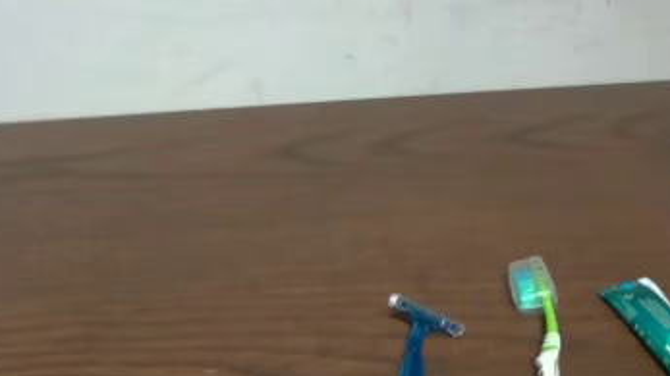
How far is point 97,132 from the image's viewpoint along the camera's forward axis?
0.600 meters

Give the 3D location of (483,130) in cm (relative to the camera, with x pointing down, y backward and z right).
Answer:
(-5.1, -54.8, 13.2)

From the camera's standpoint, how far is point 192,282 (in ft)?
1.307

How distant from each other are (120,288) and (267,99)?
272mm

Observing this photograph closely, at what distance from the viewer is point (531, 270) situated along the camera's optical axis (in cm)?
35.8

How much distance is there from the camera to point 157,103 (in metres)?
0.620

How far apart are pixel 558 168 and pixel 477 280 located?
0.157 metres

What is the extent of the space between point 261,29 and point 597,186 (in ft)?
1.062

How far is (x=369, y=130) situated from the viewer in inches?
22.14

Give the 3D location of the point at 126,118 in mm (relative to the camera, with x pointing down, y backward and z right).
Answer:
(-66, -621, -197)

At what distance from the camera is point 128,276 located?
410 millimetres

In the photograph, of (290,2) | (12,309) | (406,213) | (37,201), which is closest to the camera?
(12,309)

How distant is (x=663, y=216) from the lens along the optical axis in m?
0.416

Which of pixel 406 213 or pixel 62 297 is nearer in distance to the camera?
pixel 62 297

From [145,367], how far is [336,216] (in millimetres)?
166

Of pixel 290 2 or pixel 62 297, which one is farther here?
pixel 290 2

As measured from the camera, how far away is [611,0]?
56.7 cm

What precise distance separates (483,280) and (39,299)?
27.1cm

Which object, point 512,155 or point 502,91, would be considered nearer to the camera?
point 512,155

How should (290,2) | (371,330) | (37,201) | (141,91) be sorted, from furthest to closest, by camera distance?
1. (141,91)
2. (290,2)
3. (37,201)
4. (371,330)

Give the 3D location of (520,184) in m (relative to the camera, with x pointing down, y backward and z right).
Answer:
(-0.003, -0.468, 0.142)

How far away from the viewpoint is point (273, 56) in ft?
1.952

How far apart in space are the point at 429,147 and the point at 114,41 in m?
0.300
